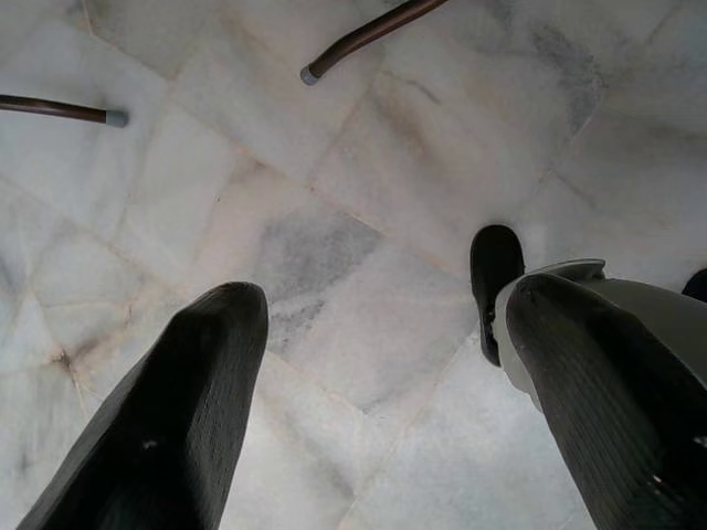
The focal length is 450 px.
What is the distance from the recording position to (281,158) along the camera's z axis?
0.684 meters

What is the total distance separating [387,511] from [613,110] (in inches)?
26.08

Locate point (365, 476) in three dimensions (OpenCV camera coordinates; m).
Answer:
(0.019, 0.331, 0.684)

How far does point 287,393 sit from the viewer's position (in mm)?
704

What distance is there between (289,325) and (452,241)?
0.277 metres

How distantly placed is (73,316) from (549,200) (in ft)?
2.630

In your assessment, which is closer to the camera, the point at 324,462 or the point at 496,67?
the point at 496,67

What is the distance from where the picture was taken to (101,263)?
76.7 centimetres

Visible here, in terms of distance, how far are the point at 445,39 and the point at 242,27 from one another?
304 millimetres

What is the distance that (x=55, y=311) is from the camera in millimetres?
794

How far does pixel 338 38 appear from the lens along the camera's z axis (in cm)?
65.0

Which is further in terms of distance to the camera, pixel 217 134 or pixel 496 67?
pixel 217 134

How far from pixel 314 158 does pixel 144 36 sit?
13.59 inches

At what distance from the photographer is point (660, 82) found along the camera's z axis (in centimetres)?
58.6

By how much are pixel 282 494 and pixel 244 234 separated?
419mm

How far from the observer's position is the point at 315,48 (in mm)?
659

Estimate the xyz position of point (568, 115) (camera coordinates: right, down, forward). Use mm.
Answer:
(295, -198, 608)

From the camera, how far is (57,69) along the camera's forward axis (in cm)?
76.5

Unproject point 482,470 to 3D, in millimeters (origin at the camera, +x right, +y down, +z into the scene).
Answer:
(189, 308, 650)

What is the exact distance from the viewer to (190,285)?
28.74 inches
